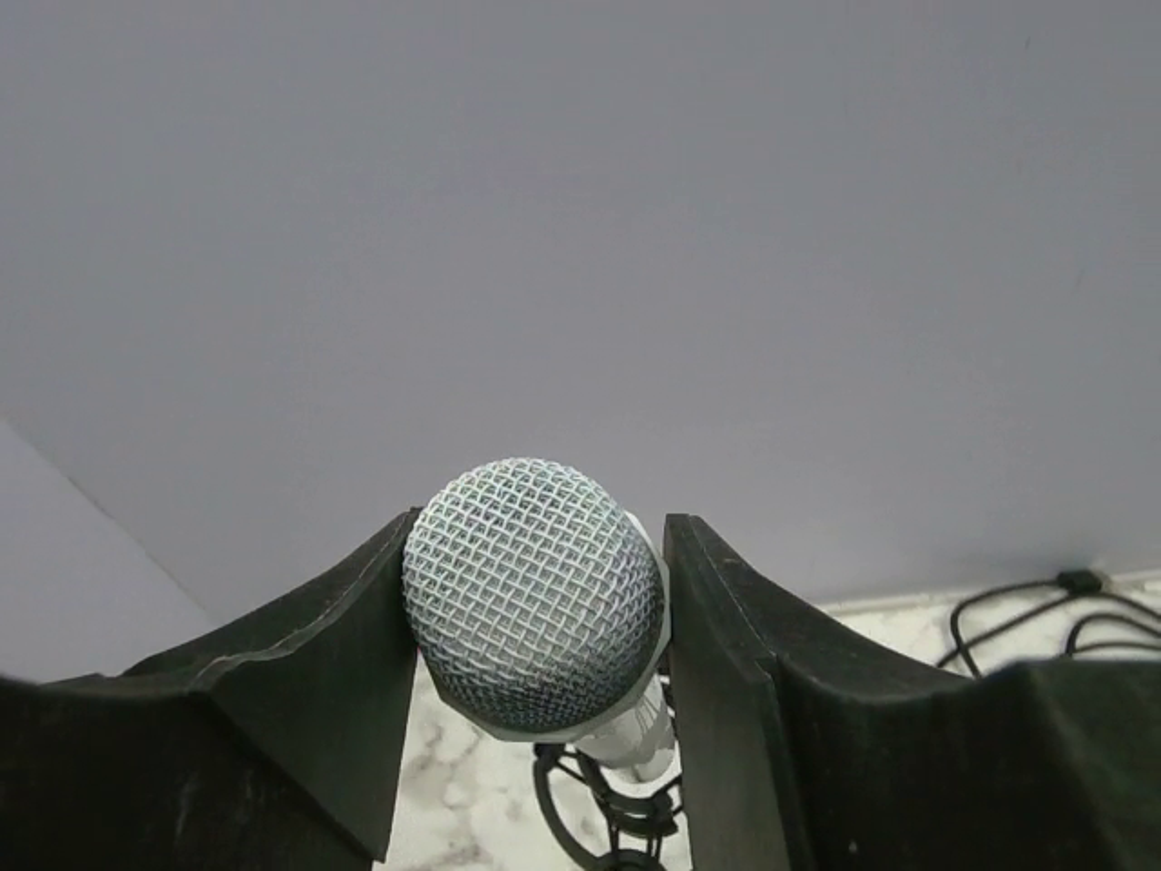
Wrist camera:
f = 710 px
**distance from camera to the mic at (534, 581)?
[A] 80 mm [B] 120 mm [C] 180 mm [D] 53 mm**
[B] 120 mm

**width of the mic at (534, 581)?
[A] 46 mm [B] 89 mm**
[A] 46 mm

